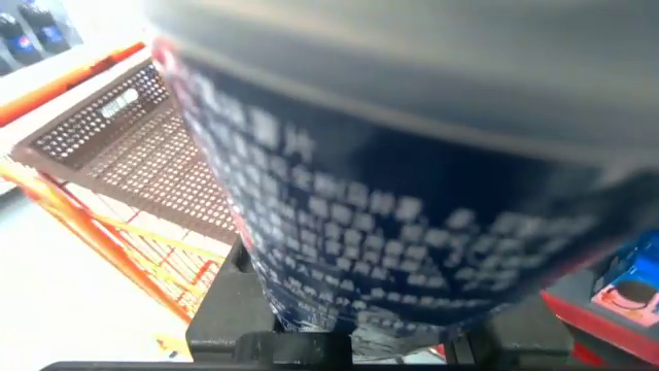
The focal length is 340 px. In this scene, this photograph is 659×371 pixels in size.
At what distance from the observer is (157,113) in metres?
0.61

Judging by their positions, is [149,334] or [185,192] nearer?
[185,192]

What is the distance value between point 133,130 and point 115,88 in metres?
0.07

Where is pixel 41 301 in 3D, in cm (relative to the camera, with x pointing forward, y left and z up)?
(119.8, 104.5, -39.9)

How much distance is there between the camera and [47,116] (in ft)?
1.63

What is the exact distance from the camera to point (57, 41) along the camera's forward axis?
4.479ft

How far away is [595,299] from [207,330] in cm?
85.3

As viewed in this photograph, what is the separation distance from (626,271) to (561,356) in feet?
2.47

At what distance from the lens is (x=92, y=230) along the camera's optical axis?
511 millimetres

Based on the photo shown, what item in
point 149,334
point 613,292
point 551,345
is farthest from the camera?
point 149,334

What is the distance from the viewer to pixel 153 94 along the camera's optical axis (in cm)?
63.8

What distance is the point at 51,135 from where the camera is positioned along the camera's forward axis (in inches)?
19.80

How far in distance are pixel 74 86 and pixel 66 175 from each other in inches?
7.25

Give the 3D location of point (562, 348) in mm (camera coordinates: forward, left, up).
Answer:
(68, -47, -32)

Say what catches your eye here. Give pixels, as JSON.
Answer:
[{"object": "chips can", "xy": [391, 206]}]

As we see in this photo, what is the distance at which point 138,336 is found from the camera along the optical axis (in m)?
1.13

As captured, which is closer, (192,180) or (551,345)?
(551,345)

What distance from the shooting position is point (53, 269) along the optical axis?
1272 millimetres
